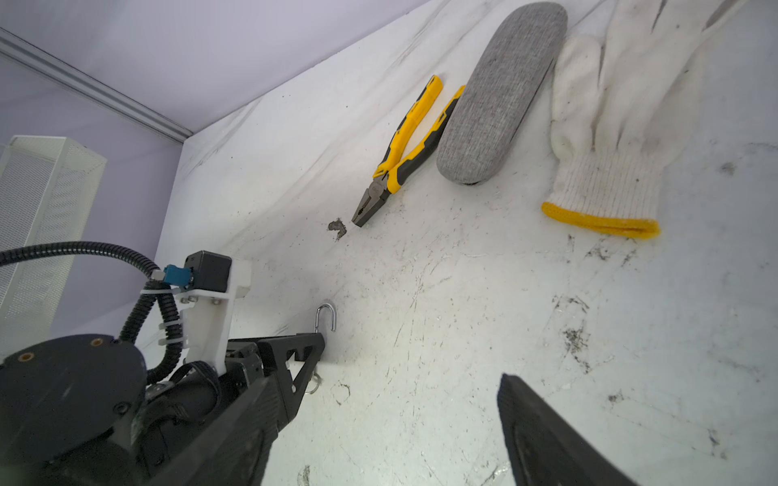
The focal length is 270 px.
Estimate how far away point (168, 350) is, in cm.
20.2
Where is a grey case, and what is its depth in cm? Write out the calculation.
Position in the image: (514, 65)
Edge pixels: (471, 75), (529, 105)
Size in the image = √((529 - 471)² + (105 - 75)²) = 65 px
True size ≈ 5.9 cm
Distance = focal length · true size / size in the image = 270 · 5.9 / 65 = 24.5 cm
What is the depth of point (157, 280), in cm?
20.5
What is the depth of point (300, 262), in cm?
35.7
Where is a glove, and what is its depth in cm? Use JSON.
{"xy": [625, 105], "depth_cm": 19.5}
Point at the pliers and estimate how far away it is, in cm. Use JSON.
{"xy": [393, 171], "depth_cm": 29.1}
